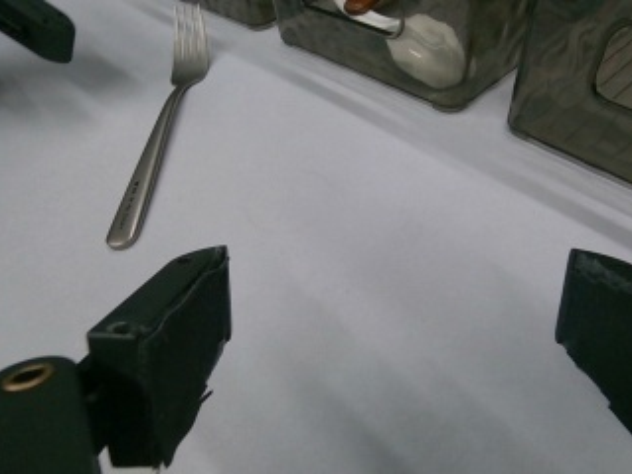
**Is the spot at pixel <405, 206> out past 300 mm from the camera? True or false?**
false

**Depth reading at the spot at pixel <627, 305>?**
Its depth is about 71 mm.

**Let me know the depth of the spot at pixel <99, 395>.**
Somewhere near 66 mm.

